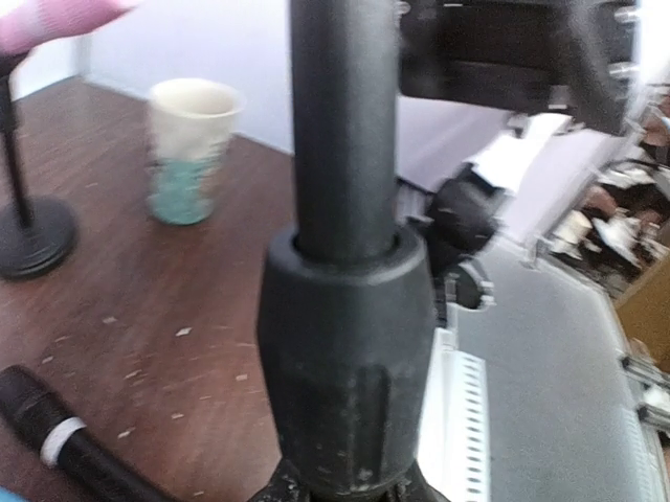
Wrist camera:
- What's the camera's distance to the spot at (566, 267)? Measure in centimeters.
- About 68.3 centimeters.
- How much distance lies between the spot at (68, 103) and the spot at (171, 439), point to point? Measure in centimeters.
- About 57.9 centimeters.
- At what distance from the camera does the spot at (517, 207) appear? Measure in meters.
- About 0.607 meters.
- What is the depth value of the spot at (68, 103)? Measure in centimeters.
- About 43.7 centimeters.
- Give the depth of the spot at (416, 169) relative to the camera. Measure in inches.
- About 23.9 inches.
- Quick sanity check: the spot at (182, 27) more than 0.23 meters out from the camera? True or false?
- True.
